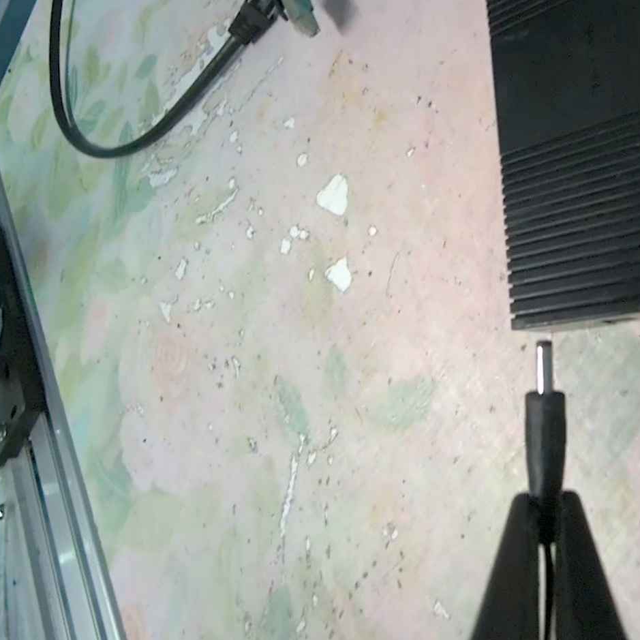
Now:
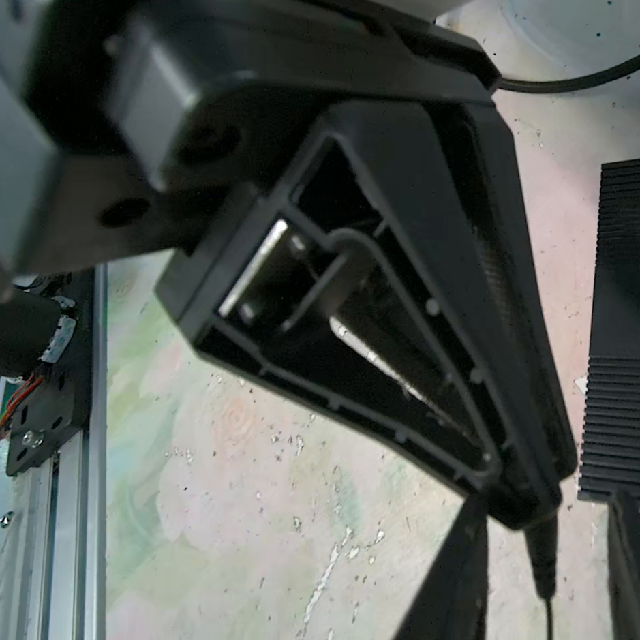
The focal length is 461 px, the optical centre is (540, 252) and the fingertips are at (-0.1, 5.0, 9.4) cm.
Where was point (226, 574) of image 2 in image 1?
[200, 510]
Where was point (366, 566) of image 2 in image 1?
[326, 468]
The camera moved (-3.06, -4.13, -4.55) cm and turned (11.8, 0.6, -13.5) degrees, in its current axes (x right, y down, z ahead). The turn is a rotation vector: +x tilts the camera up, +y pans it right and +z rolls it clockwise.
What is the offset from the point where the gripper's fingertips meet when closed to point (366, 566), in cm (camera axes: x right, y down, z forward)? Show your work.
In image 1: (326, 468)
Lens distortion: small
Corrected for the turn = (326, 468) rotated by (-11.8, -0.6, 13.5) degrees = (232, 531)
Shift in x = 232 - 366 = -134 px
Pixels from centre = 232 - 540 = -308 px
Depth = (focal length * move right - pixels from centre * move ahead) / shift = (461 * (-3.06) - (-308) * (-4.55)) / (-134) = (-1410.66 - 1401.4) / (-134) = -2812.06 / (-134) = 21.0 cm
Right of the camera ≈ -8.0 cm
Down from the camera ≈ 13.4 cm
Offset = (right, down, depth) - fingertips = (-8.0, 13.4, 21.0) - (-0.1, 5.0, 9.4) = (-7.9, 8.4, 11.6) cm
Would the fingertips close on that exact spot? no
